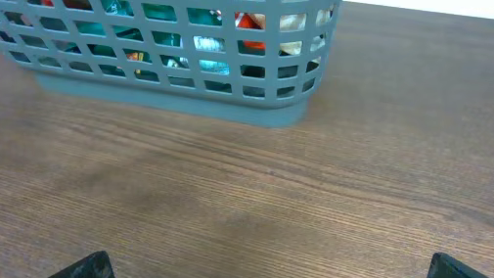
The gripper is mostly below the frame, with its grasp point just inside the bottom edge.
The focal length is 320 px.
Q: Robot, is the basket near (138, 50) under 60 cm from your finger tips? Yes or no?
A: yes
